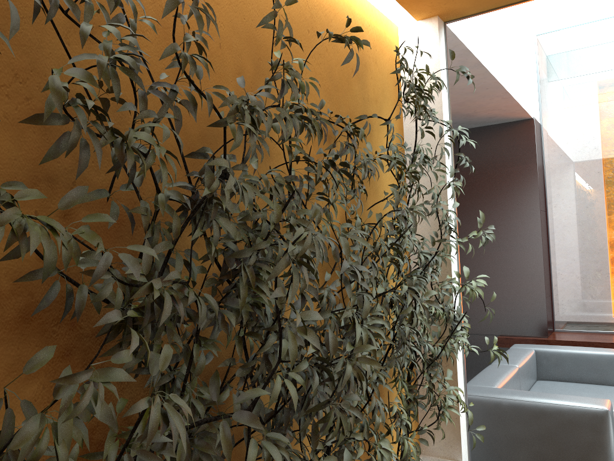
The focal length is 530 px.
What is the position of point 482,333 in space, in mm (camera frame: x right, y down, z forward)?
(2015, 1181, 6108)

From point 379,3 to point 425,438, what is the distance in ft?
19.8

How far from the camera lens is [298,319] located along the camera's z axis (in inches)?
45.7

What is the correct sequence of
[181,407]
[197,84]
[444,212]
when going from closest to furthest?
1. [181,407]
2. [197,84]
3. [444,212]

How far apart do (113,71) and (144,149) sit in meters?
0.19

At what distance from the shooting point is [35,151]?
1.26 m

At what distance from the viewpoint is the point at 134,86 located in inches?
49.9

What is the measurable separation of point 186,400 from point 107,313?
1.70ft

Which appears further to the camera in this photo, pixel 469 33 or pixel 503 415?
pixel 469 33

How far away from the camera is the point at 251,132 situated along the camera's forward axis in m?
1.38

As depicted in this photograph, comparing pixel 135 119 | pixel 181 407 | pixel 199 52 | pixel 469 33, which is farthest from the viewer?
pixel 469 33

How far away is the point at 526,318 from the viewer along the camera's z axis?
5853mm

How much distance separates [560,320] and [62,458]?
6273 mm

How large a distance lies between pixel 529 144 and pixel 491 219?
2.99ft

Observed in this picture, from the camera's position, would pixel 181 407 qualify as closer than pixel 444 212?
Yes

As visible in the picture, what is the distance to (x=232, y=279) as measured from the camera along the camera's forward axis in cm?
141

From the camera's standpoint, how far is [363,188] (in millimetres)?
2054

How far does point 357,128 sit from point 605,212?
4.65m

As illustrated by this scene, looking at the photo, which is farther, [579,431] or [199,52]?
[579,431]

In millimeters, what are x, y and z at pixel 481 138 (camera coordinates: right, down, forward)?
(2017, -1062, 6137)

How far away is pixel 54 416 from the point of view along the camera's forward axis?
4.14ft

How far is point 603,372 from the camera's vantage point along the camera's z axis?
459 cm

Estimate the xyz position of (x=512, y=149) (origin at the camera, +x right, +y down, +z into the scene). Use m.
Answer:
(2.30, -0.90, 5.96)
